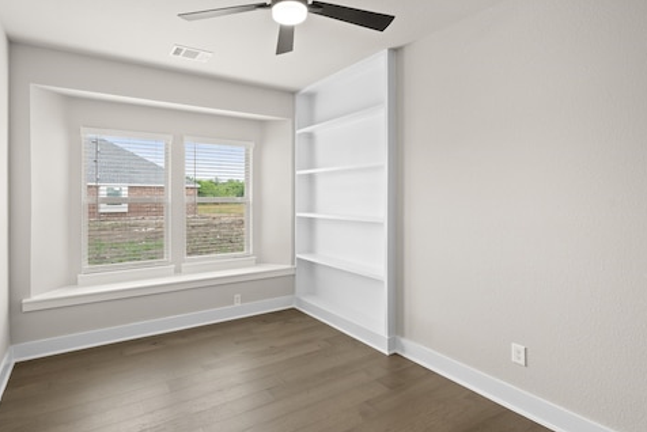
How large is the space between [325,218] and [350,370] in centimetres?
154

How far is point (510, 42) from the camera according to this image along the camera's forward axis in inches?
96.2

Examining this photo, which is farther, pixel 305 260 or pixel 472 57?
pixel 305 260

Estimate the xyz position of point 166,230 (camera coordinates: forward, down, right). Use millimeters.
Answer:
(3925, 157, -1792)

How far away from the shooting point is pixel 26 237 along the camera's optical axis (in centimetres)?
276

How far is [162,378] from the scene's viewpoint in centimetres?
261

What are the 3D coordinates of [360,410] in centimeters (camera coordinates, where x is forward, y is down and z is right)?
(238, 123, 22)

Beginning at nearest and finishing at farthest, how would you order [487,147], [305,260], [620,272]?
[620,272] < [487,147] < [305,260]

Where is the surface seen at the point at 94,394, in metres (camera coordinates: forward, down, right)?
(2.36, 1.22, -1.57)

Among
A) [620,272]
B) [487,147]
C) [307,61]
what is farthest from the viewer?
[307,61]

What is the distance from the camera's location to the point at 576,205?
221cm

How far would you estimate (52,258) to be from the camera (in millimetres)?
3168

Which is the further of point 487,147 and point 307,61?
point 307,61

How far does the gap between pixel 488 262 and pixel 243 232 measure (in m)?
2.91

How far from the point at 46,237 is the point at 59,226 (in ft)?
0.50

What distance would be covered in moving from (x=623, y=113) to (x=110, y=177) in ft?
13.4

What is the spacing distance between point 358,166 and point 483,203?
116 centimetres

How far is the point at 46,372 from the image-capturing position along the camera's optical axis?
8.52 feet

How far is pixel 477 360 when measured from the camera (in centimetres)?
272

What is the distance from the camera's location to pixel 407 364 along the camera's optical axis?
3057 mm

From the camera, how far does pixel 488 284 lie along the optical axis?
2647mm

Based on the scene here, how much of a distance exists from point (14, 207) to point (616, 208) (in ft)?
13.4
